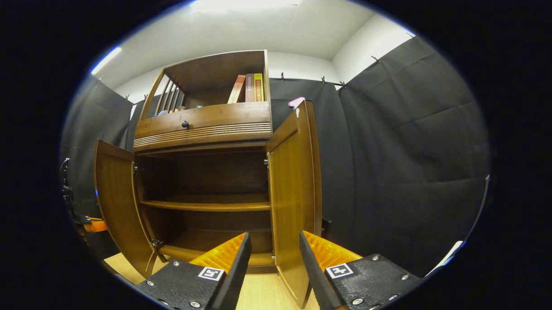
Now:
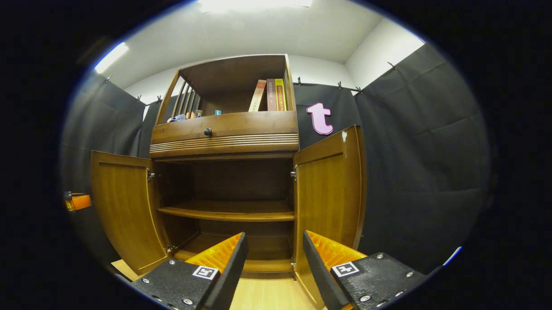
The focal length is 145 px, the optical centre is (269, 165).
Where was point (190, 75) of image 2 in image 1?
[174, 73]
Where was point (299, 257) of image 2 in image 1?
[279, 250]
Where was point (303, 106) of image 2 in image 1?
[285, 100]
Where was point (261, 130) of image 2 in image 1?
[236, 120]
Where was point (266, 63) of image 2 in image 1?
[245, 59]
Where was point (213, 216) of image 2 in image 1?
[192, 207]
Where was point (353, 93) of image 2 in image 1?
[337, 87]
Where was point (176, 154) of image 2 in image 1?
[157, 146]
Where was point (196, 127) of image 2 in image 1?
[176, 120]
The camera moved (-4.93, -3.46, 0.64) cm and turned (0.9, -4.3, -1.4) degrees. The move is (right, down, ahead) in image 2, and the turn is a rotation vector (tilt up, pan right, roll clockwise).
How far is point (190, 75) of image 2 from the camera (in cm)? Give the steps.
In image 1: (174, 73)
Lens distortion: too large to triangulate
Depth by eye ≈ 60.8 cm
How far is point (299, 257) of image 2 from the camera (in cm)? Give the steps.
In image 1: (279, 250)
Lens distortion: too large to triangulate
Depth by eye ≈ 39.7 cm
